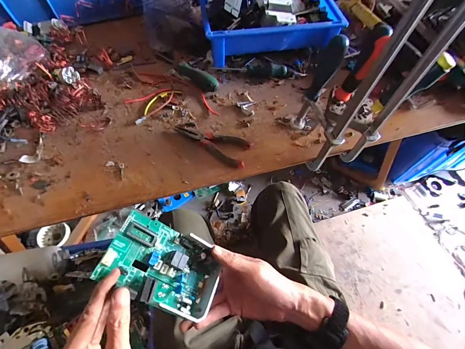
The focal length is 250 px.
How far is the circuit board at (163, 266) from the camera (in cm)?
30.6
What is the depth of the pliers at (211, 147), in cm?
47.0
